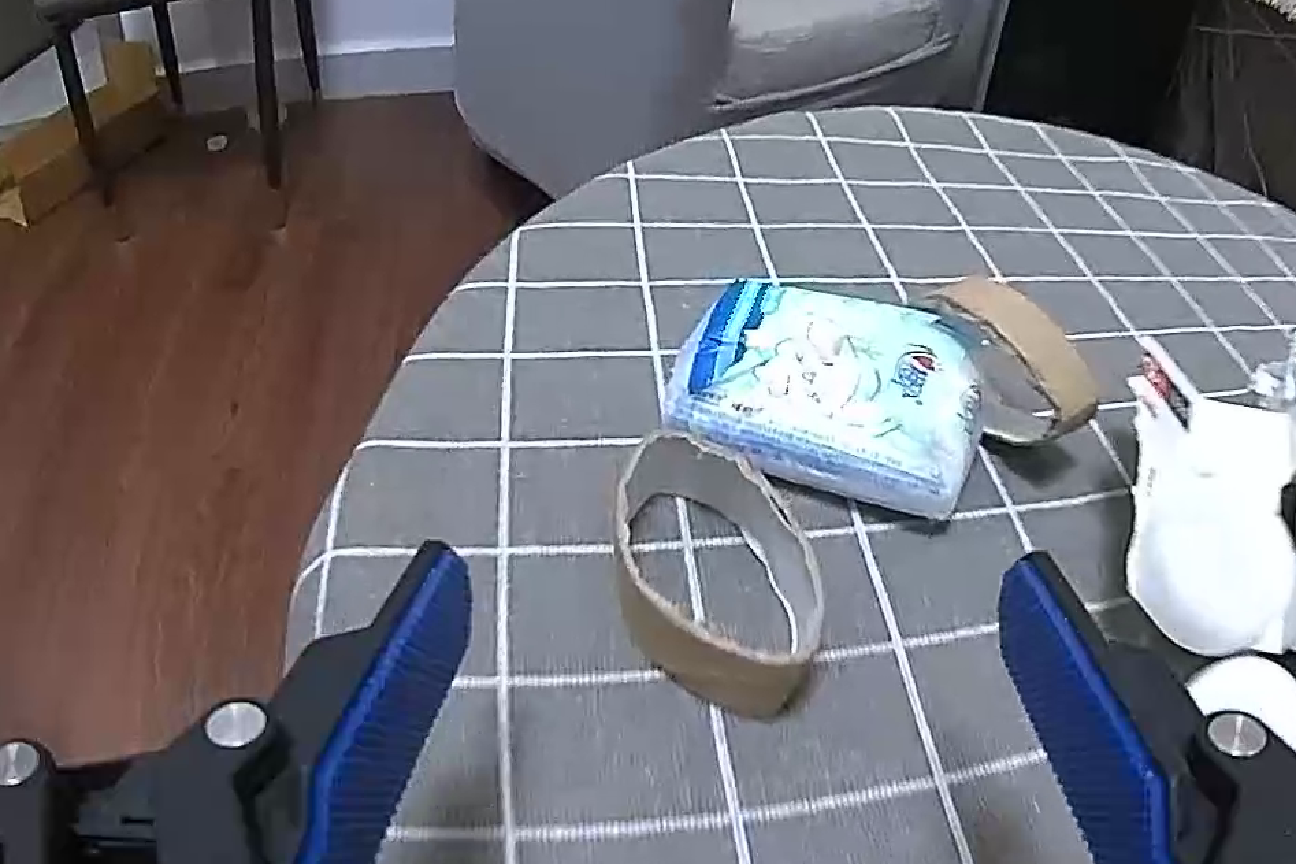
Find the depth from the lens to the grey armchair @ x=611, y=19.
About 85.4 centimeters
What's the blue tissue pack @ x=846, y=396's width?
About 7.6 centimeters
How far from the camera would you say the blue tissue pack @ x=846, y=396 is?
About 19.7 centimeters
